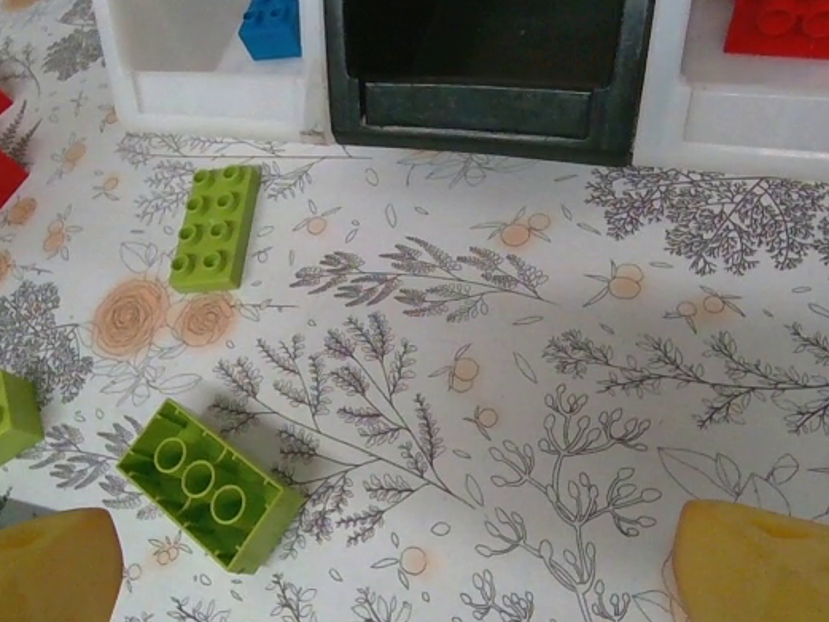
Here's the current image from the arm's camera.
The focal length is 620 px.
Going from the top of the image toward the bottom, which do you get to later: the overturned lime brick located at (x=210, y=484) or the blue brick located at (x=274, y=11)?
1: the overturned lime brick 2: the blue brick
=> 1
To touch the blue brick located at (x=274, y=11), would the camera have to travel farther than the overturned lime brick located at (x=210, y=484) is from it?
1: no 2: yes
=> 2
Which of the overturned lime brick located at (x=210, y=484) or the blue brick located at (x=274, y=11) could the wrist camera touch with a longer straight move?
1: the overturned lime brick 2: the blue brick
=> 2
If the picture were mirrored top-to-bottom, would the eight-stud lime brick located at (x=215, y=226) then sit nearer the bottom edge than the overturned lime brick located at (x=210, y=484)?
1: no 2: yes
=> 2
